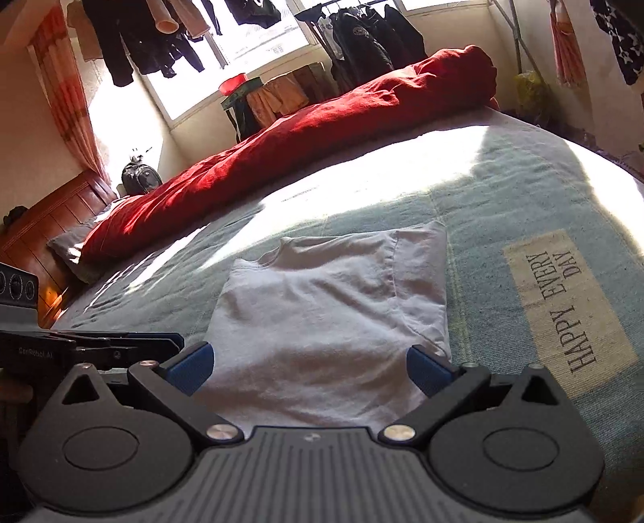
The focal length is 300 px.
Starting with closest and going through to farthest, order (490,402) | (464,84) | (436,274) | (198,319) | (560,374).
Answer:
1. (490,402)
2. (560,374)
3. (436,274)
4. (198,319)
5. (464,84)

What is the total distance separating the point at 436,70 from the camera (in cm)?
63.7

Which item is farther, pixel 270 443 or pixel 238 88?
pixel 238 88

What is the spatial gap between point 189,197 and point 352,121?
55.2cm

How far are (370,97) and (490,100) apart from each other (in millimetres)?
372

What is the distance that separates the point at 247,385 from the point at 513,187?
1.228 ft

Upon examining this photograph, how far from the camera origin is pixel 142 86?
214.9 cm

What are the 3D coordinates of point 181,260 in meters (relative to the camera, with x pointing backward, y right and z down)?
(-0.653, -0.302, -0.038)

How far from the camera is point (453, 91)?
24.81 inches

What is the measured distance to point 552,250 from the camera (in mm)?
206

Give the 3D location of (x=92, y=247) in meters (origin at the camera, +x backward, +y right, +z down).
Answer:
(-1.149, -1.043, -0.142)

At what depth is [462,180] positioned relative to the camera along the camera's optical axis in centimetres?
37.4

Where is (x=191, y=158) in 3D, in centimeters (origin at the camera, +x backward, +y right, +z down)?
(-258.6, -116.1, -114.3)

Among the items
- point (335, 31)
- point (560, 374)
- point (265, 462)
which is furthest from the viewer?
point (335, 31)

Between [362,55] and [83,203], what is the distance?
179.5cm

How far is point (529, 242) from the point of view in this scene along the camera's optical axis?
228 millimetres

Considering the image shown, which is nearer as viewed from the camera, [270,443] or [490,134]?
[270,443]

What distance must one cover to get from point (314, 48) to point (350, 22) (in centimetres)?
89.0

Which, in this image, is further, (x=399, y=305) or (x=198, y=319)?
(x=198, y=319)

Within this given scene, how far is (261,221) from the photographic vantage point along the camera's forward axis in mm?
575

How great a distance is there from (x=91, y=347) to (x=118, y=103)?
275.2cm

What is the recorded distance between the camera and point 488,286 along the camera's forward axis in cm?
21.9

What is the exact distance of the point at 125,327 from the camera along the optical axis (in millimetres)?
494
